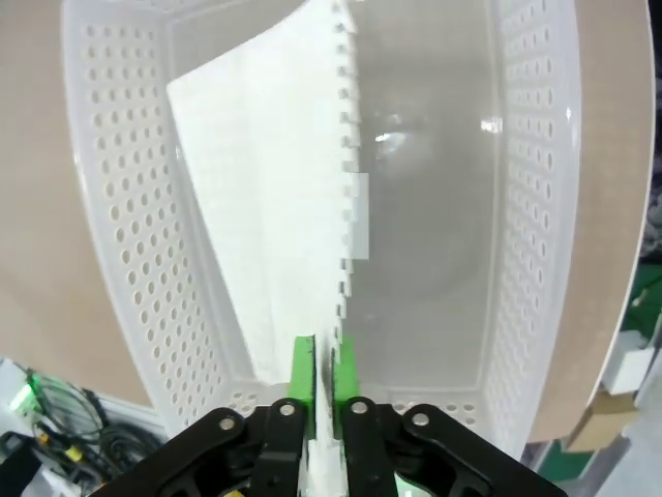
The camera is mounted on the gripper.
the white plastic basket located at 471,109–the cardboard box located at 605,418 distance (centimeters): 120.8
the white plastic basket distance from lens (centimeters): 17.7
